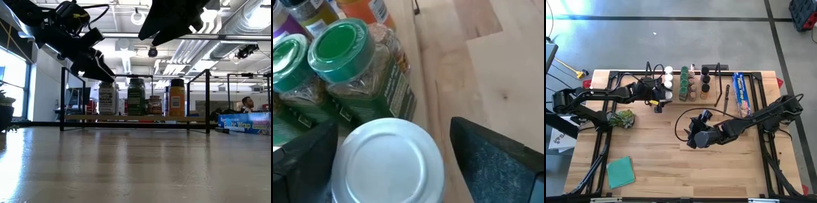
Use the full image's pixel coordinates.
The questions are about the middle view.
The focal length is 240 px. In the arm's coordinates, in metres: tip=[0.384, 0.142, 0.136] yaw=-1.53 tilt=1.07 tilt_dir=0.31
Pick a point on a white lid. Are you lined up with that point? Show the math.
White lid: at (358, 172)
Going straight down, the gripper lands at: (454, 194)
Gap right in the picture ≈ -0.009 m
Gap up in the picture ≈ -0.025 m, ignoring height (the point only appears above the landing spot because of the viewpoint)
Picture right, in the arm's axes = (cos(yaw), sin(yaw)) = (cos(-1.53), sin(-1.53)) = (0.041, -0.999)
Picture up, in the arm's axes = (-sin(yaw), cos(yaw)) = (0.999, 0.041)
Move = gap right × picture right + gap up × picture up = -0.009 × (0.041, -0.999) + (-0.025) × (0.999, 0.041) = (-0.025, 0.008) m
New position = tip + move = (0.384, 0.142) + (-0.025, 0.008) = (0.359, 0.150) m
Length of the move = √((-0.025)² + 0.008²) = 0.026 m
Lined up (within 0.02 m)? 0.026 ≥ 0.02, so no
